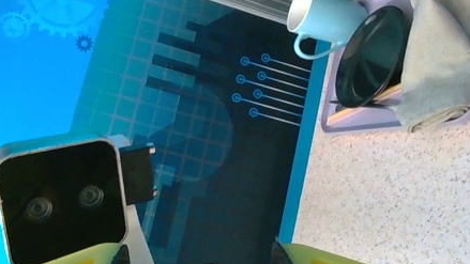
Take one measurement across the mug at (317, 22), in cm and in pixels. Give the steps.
Actual size ~ 10.8 cm
Endpoints: (290, 5), (348, 41)
Size in pixels = sqrt((348 - 290)**2 + (41 - 5)**2) = 68 px
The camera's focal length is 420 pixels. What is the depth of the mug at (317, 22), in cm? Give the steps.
Depth = focal length * actual size / size in pixels = 420 * 10.8 / 68 = 66.7 cm
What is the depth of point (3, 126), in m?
0.70
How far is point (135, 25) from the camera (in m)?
0.77
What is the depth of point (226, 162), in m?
0.78
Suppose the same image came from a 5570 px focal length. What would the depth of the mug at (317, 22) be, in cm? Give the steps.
Depth = focal length * actual size / size in pixels = 5570 * 10.8 / 68 = 884.6 cm
